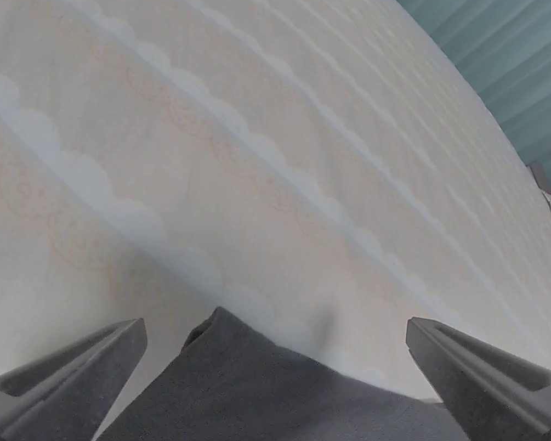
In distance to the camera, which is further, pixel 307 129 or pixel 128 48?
pixel 307 129

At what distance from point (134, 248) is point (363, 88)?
0.836ft

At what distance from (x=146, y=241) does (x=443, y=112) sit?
1.587 feet

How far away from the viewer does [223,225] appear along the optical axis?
0.410 ft

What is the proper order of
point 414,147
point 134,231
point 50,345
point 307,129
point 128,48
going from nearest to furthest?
point 50,345
point 134,231
point 128,48
point 307,129
point 414,147

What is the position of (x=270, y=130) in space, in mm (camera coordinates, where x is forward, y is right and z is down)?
(161, -3, -53)

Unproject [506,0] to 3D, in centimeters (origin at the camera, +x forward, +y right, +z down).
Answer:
(74.0, 95.9, -86.1)

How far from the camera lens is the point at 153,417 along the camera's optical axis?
0.264 feet

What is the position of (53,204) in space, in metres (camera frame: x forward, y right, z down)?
(0.088, -0.081, -0.004)

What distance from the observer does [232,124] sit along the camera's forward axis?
0.484 feet

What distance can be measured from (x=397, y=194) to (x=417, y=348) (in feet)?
0.499

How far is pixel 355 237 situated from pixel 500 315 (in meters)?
0.245

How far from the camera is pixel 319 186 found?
0.168 m

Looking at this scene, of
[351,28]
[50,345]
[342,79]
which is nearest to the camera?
[50,345]

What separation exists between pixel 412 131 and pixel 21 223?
33.3 centimetres

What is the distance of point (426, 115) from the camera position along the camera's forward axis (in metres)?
0.345

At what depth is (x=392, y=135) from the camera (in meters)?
0.252

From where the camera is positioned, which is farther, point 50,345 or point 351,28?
point 351,28

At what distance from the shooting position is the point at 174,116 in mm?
128

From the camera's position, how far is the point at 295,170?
161 millimetres

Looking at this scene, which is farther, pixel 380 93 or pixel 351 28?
pixel 351 28

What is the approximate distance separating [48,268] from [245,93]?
13.7 centimetres

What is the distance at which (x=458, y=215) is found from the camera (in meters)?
0.276
